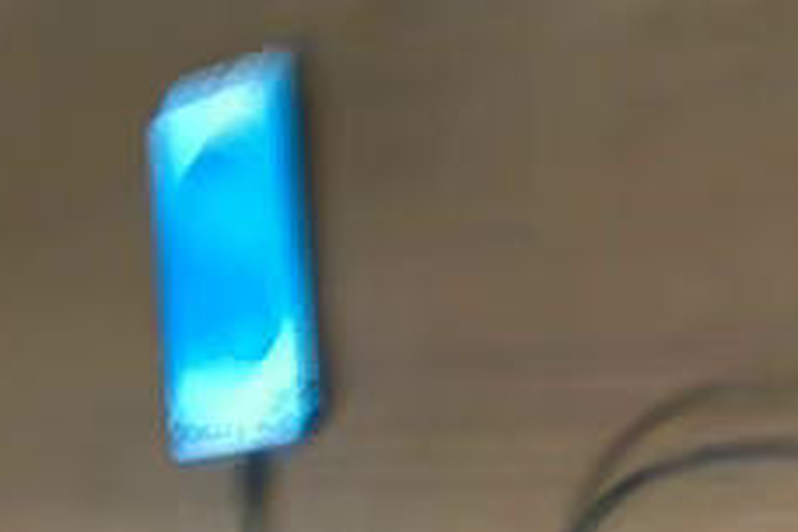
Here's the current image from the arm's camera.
**How long is the phone physically? Reply in plain English.**
At full length, the phone measures close to 169 mm.

**What's the depth of the phone in this frame? Reply in plain English.**
The z-distance from the camera to the phone is 472 mm.

